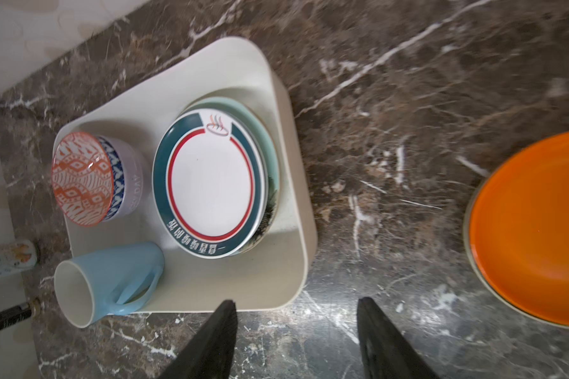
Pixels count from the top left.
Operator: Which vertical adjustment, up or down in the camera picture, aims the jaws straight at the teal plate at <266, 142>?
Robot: Up.
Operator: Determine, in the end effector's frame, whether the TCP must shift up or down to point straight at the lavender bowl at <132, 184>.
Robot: Down.
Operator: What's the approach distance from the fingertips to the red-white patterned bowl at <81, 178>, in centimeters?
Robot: 23.4 cm.
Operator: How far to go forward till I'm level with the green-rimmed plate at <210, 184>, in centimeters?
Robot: 20.4 cm.
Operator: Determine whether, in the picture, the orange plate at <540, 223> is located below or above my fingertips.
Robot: Above.
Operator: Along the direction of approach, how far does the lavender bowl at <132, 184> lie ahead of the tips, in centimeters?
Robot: 20.5 cm.
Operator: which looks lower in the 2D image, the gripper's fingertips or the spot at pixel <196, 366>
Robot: The spot at pixel <196, 366>.
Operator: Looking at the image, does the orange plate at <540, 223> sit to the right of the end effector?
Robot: Yes.
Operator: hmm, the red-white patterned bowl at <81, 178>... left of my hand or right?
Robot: Left.
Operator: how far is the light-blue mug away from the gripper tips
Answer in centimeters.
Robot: 30.8 cm.
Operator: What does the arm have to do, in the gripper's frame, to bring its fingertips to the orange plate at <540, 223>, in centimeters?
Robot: Right 21.1 cm, down 2.0 cm and forward 8.7 cm.
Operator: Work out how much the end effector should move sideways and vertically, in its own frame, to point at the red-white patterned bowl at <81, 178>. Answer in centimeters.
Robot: Left 32.1 cm and down 4.3 cm.
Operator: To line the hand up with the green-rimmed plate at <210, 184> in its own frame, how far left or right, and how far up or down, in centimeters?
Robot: Left 11.6 cm and down 4.0 cm.
